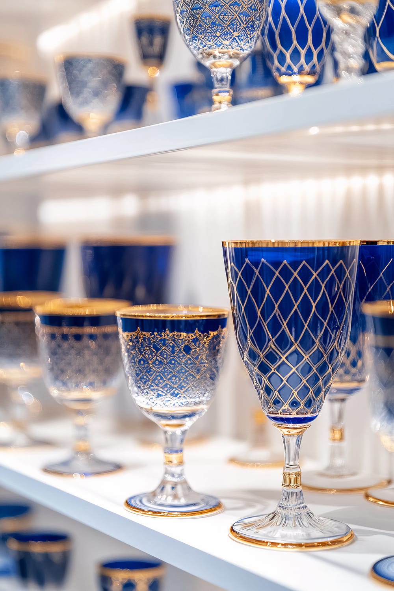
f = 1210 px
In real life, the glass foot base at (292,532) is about 2.9 in long.
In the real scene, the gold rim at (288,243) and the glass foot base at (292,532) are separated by 6.9 in, point to point.
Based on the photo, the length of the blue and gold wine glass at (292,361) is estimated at 7.1 in.
